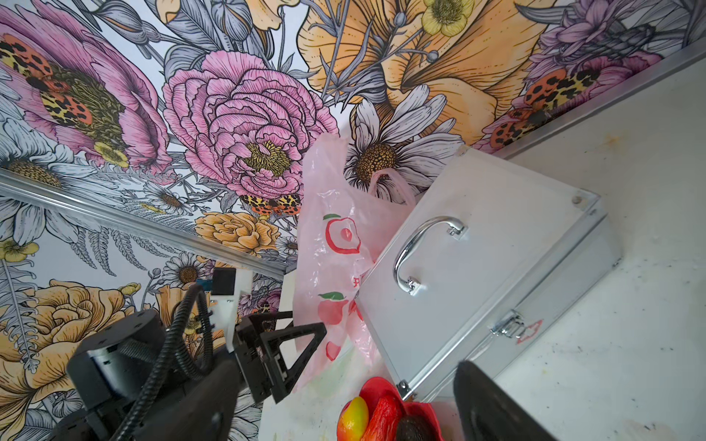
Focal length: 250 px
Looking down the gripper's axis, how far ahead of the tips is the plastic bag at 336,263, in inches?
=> 9.9 in
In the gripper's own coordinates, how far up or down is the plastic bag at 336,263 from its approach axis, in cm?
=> 12.3 cm down
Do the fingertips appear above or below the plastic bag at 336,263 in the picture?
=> below
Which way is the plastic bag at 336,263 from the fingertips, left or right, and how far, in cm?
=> 1.8 cm left
